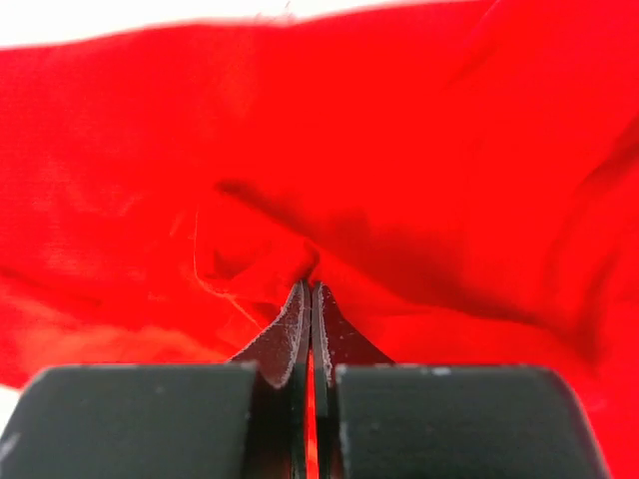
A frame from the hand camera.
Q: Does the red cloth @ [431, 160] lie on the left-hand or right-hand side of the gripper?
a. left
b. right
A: b
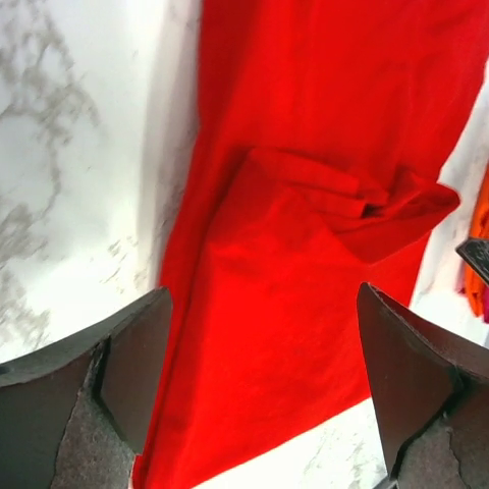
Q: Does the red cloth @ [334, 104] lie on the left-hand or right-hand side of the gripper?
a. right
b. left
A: a
